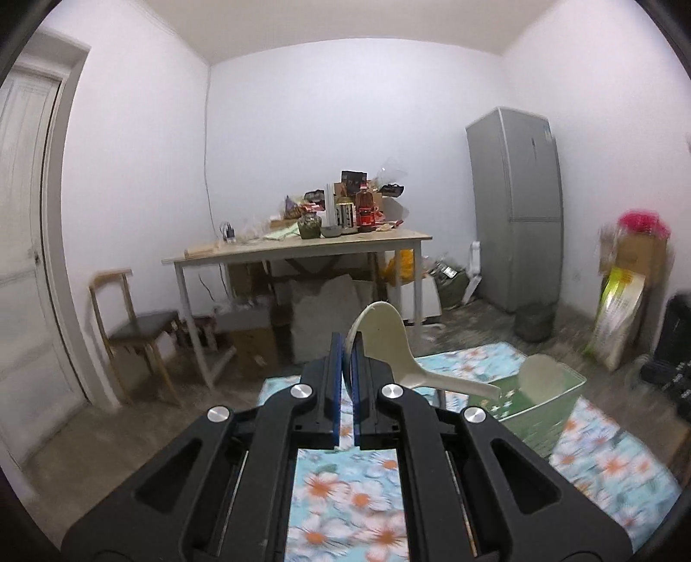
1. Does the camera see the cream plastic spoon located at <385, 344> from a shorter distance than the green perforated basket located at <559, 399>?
yes
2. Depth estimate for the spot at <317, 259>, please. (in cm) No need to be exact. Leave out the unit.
206
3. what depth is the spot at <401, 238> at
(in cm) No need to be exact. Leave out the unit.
103
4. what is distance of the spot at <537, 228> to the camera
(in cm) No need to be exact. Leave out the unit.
168
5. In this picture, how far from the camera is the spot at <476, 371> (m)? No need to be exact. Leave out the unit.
0.44
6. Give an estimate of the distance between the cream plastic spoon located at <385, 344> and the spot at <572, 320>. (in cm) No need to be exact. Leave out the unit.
221
